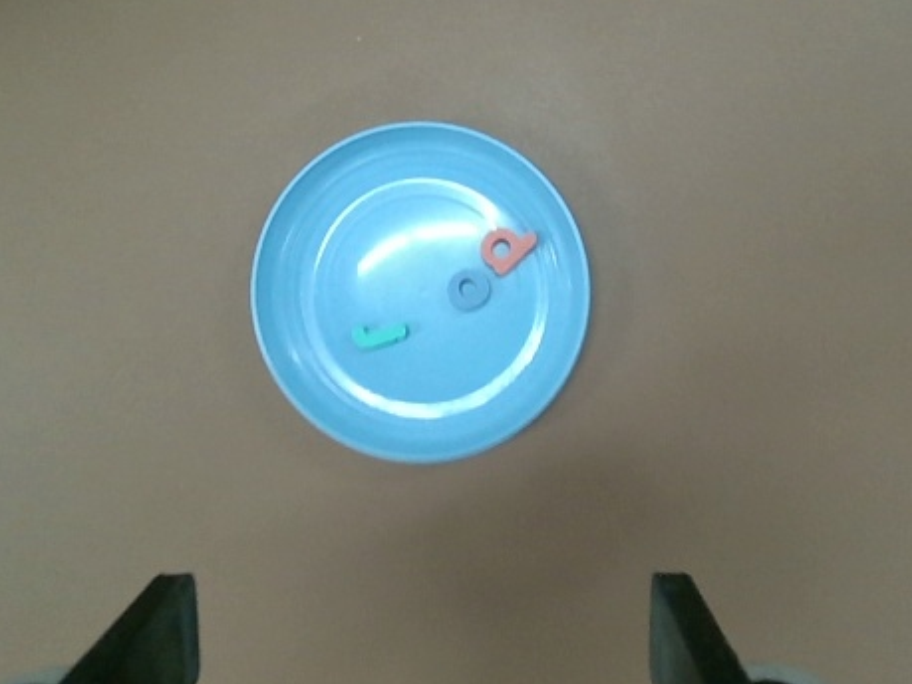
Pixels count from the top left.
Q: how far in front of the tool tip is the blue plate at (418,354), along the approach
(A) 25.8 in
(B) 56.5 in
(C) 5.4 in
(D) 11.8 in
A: D
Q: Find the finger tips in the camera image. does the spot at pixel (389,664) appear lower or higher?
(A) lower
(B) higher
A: A
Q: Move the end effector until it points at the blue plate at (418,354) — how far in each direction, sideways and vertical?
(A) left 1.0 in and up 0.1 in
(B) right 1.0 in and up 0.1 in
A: A
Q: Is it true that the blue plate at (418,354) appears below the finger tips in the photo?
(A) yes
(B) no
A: B
